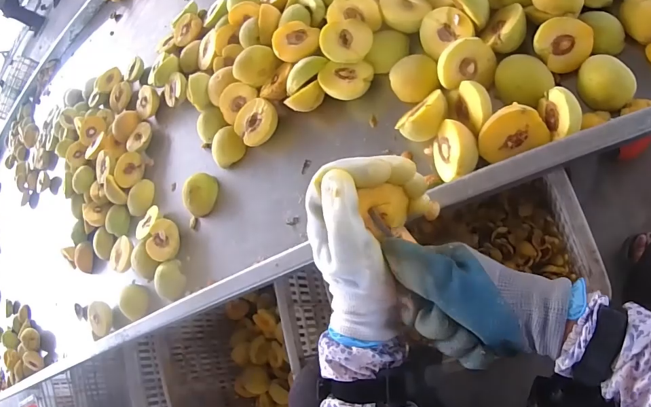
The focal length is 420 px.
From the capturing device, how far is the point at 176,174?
622 millimetres

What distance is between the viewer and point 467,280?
25.9cm

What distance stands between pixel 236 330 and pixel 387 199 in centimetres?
66.7

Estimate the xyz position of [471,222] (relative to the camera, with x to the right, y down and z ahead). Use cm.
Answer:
(25.4, 3.1, 69.9)

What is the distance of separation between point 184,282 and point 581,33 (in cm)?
56.8

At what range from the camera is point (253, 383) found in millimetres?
822

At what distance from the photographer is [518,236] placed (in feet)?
2.066

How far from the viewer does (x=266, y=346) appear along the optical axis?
2.779ft

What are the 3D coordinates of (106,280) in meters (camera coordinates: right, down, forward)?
(-0.410, 0.124, 0.683)

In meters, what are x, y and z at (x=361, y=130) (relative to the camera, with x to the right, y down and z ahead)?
(0.040, -0.085, 0.485)

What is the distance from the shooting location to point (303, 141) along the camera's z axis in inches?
20.46

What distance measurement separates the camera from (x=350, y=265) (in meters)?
0.291

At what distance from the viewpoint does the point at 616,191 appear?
0.616 m

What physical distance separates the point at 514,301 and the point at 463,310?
0.116ft

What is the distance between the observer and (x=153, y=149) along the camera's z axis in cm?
68.8

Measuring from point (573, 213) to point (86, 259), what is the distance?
0.814 metres
